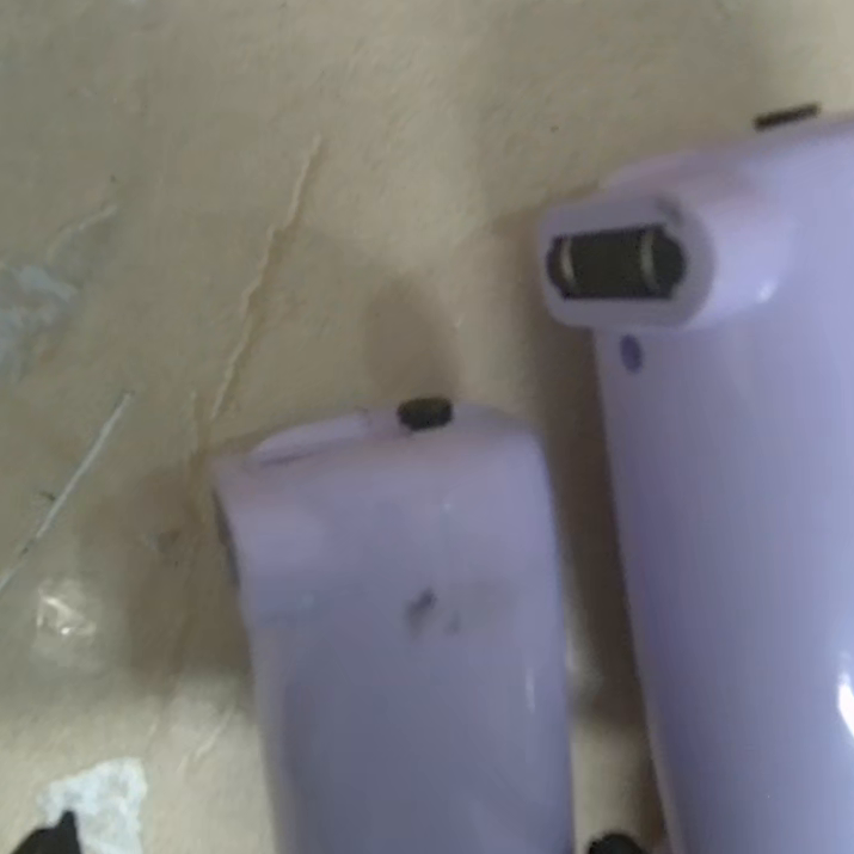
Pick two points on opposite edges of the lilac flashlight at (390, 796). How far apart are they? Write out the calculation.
Physical span ≈ 3.1 cm
Edge pixels: (273, 812), (571, 772)
Span in pixels = √((571 − 273)² + (812 − 772)²) = 301 px
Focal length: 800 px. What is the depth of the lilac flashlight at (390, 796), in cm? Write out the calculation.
Distance from the camera = focal length × physical span ÷ span in pixels = 800 × 3.1 ÷ 301 = 8.2 cm
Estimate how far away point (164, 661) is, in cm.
11.3
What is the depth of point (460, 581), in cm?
7.7
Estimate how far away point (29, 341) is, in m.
0.102
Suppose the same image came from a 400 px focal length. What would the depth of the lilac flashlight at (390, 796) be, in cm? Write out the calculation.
Distance from the camera = focal length × physical span ÷ span in pixels = 400 × 3.1 ÷ 301 = 4.1 cm
